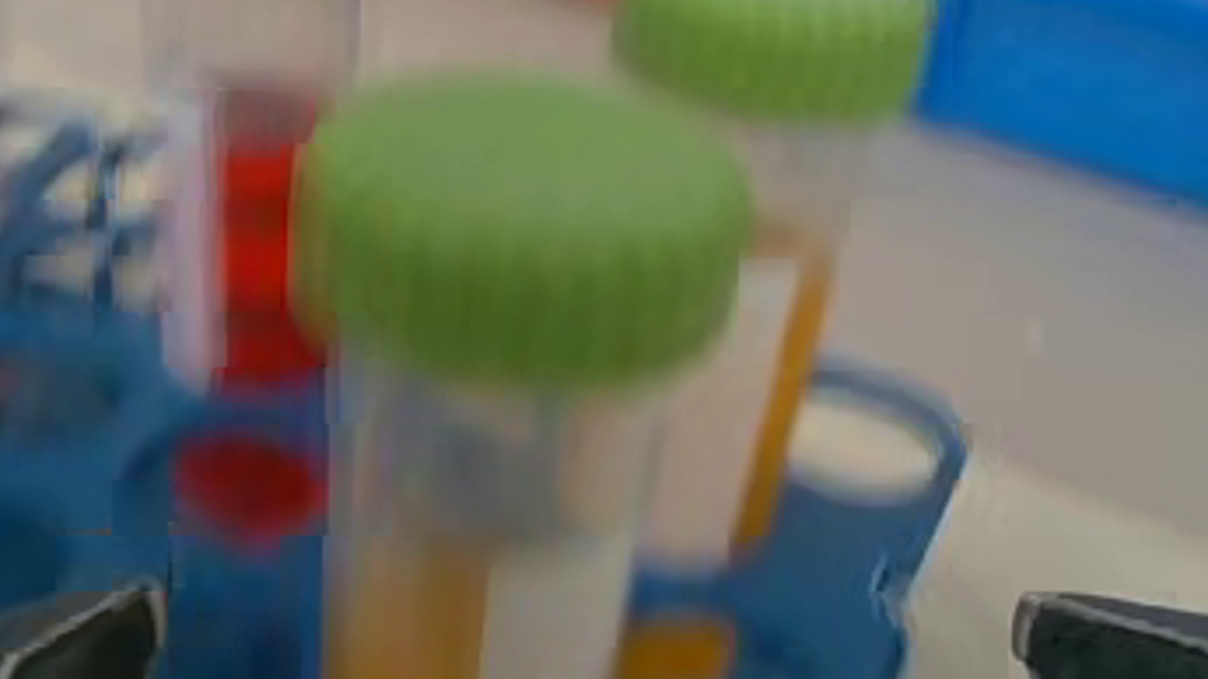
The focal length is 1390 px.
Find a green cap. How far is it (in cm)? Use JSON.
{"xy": [509, 232], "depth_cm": 9.5}
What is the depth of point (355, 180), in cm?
10.1
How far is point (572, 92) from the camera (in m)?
0.117
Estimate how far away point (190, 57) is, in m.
0.173
